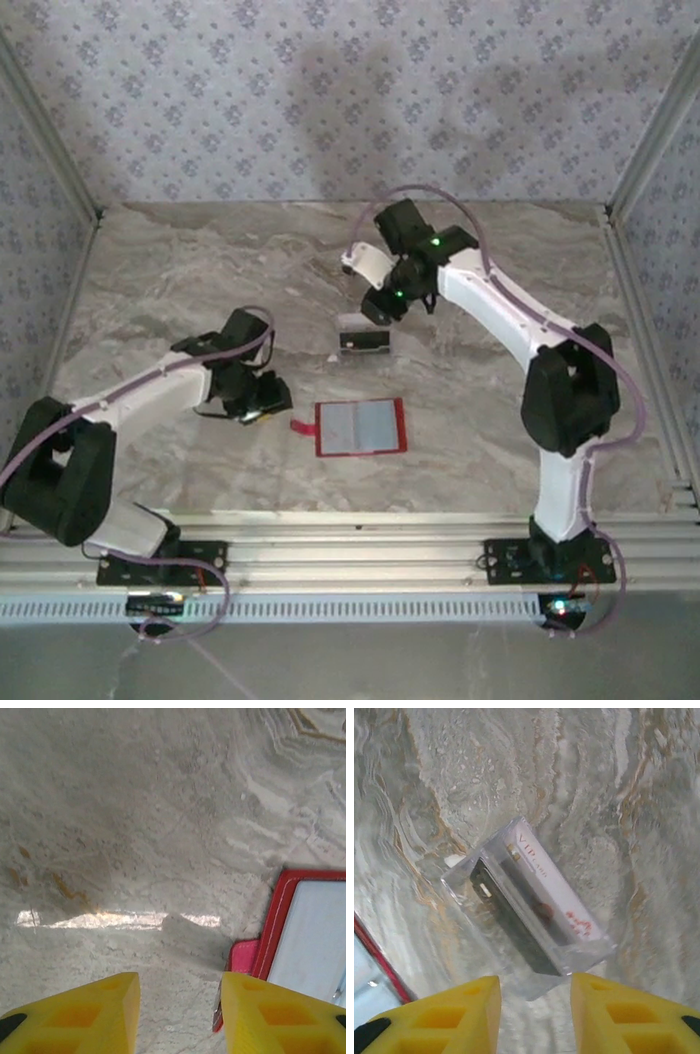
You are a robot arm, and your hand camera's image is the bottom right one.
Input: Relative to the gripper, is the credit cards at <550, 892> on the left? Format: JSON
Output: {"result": false}
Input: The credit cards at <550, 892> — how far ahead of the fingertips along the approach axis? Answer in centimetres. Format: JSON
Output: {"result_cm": 9.4}
